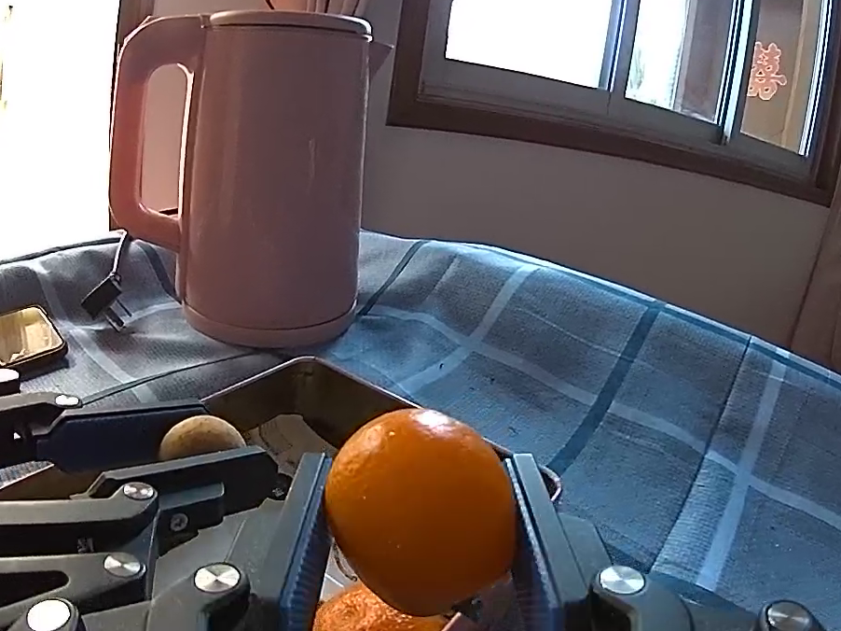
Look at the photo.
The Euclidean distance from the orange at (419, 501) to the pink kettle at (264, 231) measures 0.313 metres.
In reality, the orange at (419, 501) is 0.033 metres wide.
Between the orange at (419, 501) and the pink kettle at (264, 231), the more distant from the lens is the pink kettle.
